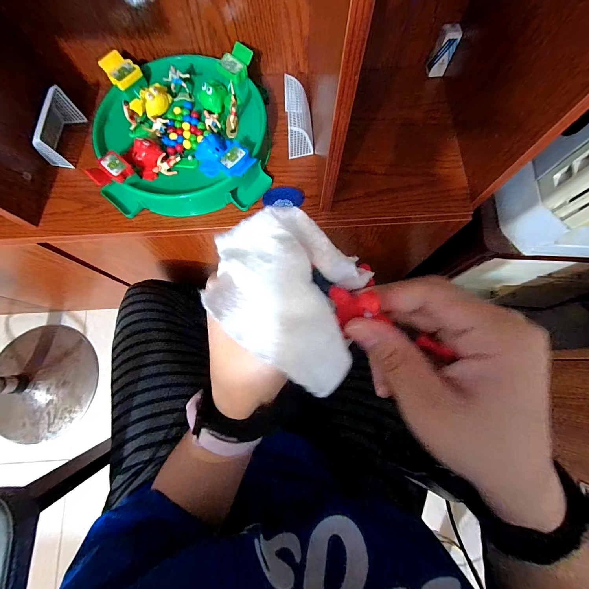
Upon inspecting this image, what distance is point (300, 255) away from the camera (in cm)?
13.4

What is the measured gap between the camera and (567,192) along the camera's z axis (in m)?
0.416

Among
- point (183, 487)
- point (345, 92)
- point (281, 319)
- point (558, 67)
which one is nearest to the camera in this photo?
point (281, 319)

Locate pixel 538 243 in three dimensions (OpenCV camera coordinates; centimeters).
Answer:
(42.3, -8.8, 49.2)

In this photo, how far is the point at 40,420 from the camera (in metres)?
0.915

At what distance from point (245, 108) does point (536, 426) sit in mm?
594

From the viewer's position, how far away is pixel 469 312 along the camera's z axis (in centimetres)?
11.9

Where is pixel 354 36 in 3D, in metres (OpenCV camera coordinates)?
(0.049, -0.209, 0.230)

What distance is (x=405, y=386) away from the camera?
131 mm

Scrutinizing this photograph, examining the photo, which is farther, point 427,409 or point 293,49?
point 293,49

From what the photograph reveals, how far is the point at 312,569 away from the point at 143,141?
0.588 meters

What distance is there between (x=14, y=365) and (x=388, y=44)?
1.356 meters

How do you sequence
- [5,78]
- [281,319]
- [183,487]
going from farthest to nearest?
[5,78] > [183,487] > [281,319]

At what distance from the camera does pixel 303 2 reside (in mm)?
461

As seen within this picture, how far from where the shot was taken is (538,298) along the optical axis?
0.936 meters

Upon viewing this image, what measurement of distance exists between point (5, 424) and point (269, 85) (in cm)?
125.4

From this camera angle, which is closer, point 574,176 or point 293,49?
point 574,176

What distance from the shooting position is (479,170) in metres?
0.473

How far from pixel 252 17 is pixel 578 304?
1.192 metres

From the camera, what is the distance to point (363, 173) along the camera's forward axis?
0.533 meters

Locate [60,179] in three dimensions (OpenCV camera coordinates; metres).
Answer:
(-0.423, -0.208, 0.512)

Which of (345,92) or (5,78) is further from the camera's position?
(5,78)

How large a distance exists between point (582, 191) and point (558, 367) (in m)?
0.325
